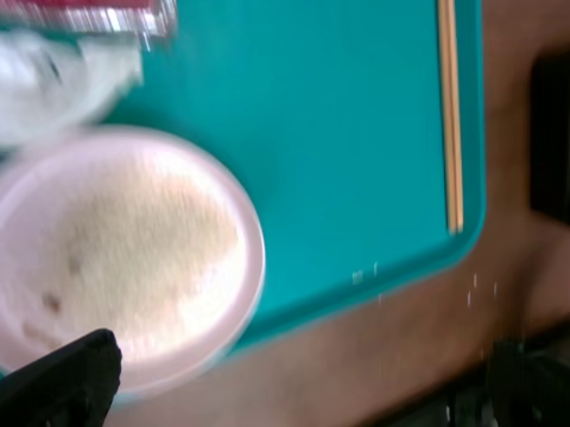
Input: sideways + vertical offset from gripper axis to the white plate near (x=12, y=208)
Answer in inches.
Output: Go 6.8 in left and 1.0 in down.
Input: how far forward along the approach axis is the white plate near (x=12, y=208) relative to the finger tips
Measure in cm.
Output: I'd say 13.4 cm.
